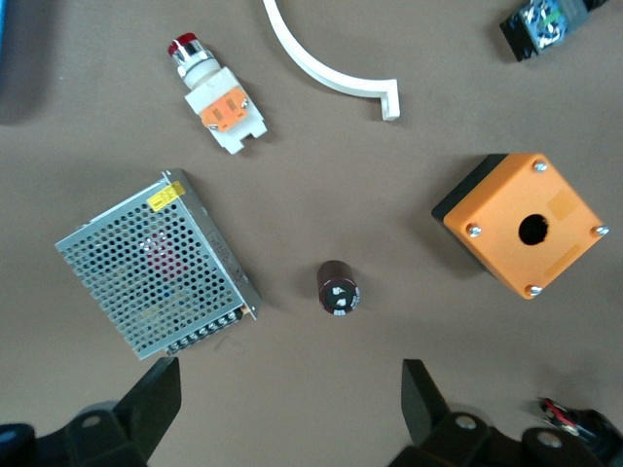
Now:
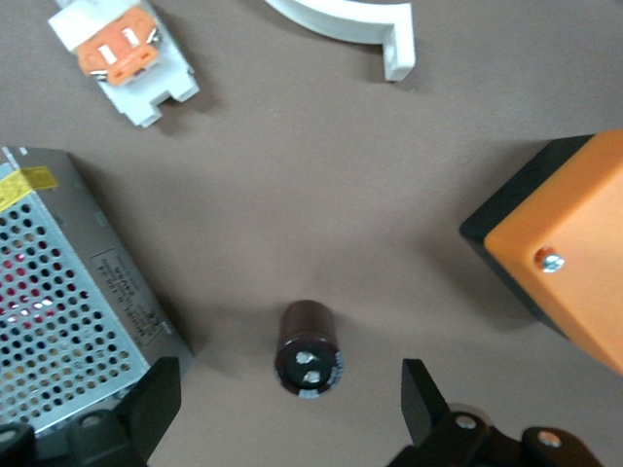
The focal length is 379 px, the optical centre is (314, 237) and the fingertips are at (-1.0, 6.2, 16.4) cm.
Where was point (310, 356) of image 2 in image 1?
[340, 290]
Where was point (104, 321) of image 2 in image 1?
[217, 272]
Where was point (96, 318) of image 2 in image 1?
[213, 270]
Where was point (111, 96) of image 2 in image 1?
[216, 137]
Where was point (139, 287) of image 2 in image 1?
[229, 253]
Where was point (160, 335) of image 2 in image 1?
[243, 283]
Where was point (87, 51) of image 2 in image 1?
[206, 113]
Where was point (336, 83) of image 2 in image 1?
[351, 121]
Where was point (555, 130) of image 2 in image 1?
[491, 148]
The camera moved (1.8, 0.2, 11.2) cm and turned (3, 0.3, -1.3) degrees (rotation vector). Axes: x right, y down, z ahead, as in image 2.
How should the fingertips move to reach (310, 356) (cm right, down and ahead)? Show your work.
Match in image 1: (340, 290)
Lens distortion: small
Without the rotation = (340, 290) rotated by (-3, -0.3, 1.3) degrees = (337, 311)
Parallax in y = 311 − 356 = -45 px
Pixels from centre = 311 − 237 = 74 px
Depth = (focal length × move down − pixels from centre × move ahead) / parallax = (379 × 0.2 − 74 × 11.2) / (-45) = (75.8 − 828.8) / (-45) = -753 / (-45) = 16.7 cm
Right of the camera = (x − centre x) × depth / focal length = (310 − 314) × 16.7 / 379 = -0.2 cm
Down from the camera = (y − centre y) × depth / focal length = (356 − 237) × 16.7 / 379 = 5.2 cm
Offset = (right, down, depth) − fingertips = (-0.2, 5.2, 16.7) − (-1.0, 6.2, 16.4) = (0.8, -1.0, 0.3) cm
Between the fingers? yes
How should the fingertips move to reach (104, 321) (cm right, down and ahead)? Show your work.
Match in image 1: (217, 272)
Lens distortion: small
Without the rotation = (217, 272) rotated by (-3, -0.3, 1.3) degrees = (213, 290)
Parallax in x = 213 − 104 = 109 px
Pixels from centre = 213 − 314 = -101 px
Depth = (focal length × move right − pixels from centre × move ahead) / parallax = (379 × 1.8 − (-101) × 11.2) / 109 = (682.2 − (-1131.2)) / 109 = 1813.4 / 109 = 16.6 cm
Right of the camera = (x − centre x) × depth / focal length = (104 − 314) × 16.6 / 379 = -9.2 cm
Down from the camera = (y − centre y) × depth / focal length = (321 − 237) × 16.6 / 379 = 3.7 cm
Offset = (right, down, depth) − fingertips = (-9.2, 3.7, 16.6) − (-1.0, 6.2, 16.4) = (-8.2, -2.5, 0.2) cm
Between the fingers? no
